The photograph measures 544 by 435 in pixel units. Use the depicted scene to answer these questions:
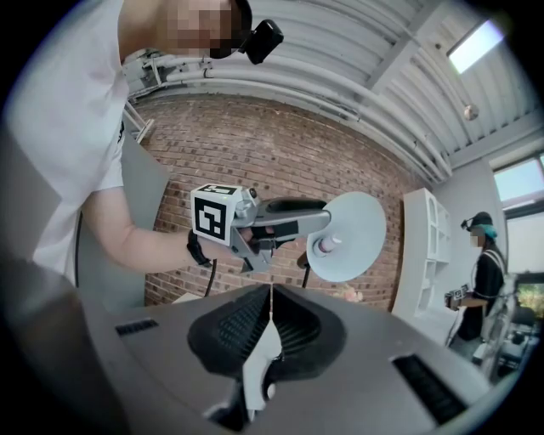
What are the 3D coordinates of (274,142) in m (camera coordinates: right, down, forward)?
(0.002, -0.606, 0.938)

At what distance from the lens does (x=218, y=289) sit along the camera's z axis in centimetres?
72.9

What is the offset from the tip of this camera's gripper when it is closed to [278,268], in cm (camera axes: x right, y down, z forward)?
(3.6, 27.2, 69.8)

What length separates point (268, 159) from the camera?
35.64 inches

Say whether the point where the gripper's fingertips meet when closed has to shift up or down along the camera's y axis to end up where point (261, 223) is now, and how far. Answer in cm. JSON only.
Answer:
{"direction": "up", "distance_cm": 4.6}

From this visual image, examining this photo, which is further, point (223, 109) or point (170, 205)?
point (223, 109)

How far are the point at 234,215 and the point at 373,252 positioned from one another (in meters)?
0.249

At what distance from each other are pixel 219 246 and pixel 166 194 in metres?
0.929

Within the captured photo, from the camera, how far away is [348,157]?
3.393 ft

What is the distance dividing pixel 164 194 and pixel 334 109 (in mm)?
1635

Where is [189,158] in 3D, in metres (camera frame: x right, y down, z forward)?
(-0.644, -0.456, 0.823)

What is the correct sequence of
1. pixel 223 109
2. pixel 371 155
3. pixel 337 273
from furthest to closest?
pixel 371 155 → pixel 223 109 → pixel 337 273

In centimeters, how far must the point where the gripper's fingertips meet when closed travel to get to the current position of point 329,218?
10.8

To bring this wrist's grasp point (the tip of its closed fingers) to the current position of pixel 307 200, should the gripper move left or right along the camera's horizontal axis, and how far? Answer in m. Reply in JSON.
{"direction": "right", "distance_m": 0.057}

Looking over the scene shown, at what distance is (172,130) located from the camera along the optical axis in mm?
841

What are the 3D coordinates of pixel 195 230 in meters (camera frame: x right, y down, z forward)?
(-0.113, 0.018, 0.168)

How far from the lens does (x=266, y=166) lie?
0.895 m

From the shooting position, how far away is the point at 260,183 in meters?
0.869

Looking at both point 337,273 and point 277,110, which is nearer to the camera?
point 337,273

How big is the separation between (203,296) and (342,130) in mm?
1896

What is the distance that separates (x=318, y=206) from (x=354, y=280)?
1031 mm

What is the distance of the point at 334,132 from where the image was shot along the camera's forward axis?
41.93 inches

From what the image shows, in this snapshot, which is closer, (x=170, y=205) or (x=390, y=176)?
(x=170, y=205)

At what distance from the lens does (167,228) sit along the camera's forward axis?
731mm

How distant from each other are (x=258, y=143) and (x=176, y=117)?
2.966 ft

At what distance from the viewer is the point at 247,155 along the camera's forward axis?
2.916 ft

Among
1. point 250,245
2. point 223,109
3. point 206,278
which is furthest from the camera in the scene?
point 223,109
